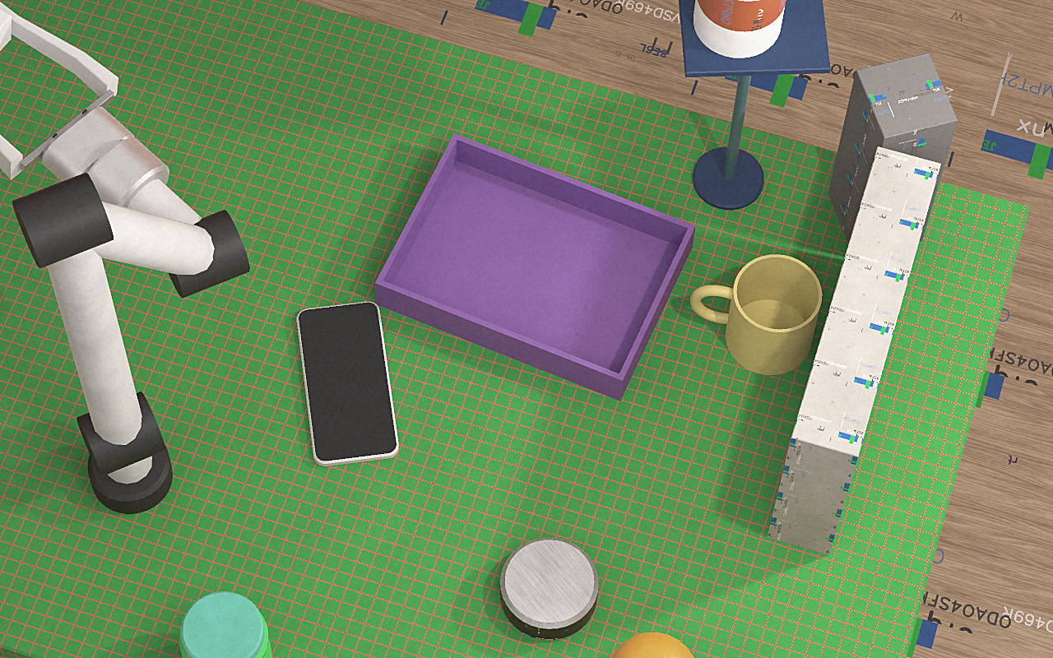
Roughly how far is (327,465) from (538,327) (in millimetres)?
235

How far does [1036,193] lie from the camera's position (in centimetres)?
370.7

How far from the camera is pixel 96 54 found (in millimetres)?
2653

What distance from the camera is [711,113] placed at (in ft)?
12.327

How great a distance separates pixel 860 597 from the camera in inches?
94.67

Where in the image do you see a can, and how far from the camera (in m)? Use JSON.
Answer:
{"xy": [549, 588], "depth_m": 2.365}

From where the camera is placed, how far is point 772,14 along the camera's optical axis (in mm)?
2310

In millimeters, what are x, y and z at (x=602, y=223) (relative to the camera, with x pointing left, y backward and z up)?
(-71, -2573, 99)

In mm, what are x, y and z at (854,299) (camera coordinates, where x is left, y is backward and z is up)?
(-275, -2311, 25)

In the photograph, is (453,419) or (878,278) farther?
(453,419)

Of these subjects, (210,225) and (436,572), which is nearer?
(210,225)

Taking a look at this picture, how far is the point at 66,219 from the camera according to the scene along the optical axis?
2.048 meters

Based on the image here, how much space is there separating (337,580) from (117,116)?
0.526 meters

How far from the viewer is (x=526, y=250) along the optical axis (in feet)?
8.391

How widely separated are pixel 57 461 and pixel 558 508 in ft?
1.470

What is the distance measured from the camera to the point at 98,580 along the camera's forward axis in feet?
7.867

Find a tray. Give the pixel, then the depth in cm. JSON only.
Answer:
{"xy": [535, 266], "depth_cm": 255.0}

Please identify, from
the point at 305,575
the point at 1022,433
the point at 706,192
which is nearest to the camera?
the point at 305,575

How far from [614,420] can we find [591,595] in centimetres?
19.0
